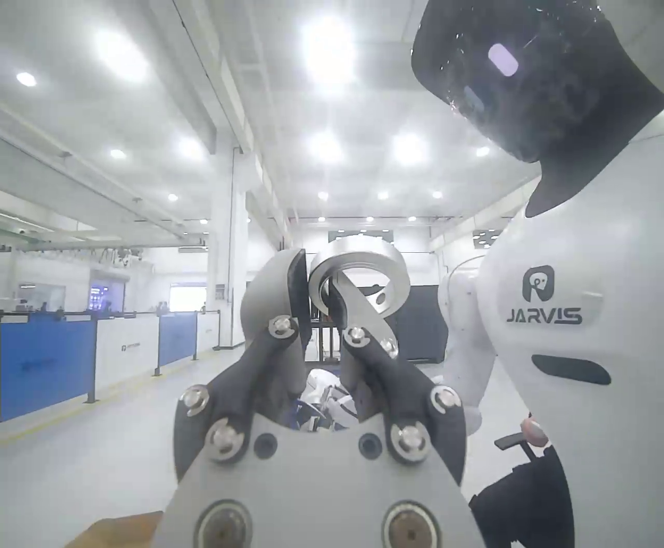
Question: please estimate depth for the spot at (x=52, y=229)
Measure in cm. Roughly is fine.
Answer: I'd say 546 cm.

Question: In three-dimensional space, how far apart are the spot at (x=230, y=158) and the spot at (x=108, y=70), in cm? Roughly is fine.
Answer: About 276 cm, straight-line.

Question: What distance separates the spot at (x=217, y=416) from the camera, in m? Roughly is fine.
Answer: That's 0.07 m.

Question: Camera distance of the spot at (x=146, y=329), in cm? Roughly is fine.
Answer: The depth is 417 cm.

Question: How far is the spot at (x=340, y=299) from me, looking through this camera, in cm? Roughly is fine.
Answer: 11 cm from the camera.

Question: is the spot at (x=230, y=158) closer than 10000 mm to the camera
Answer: Yes.

